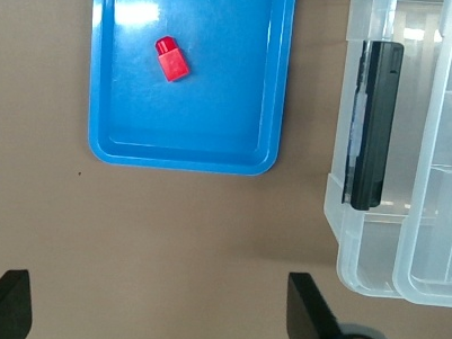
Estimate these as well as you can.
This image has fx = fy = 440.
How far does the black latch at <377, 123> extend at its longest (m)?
around 0.177m
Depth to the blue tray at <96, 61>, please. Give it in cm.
around 59.5cm
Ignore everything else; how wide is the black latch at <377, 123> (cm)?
around 4.0cm
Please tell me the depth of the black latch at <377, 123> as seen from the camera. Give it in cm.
around 44.8cm
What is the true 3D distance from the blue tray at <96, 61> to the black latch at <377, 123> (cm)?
around 36.2cm
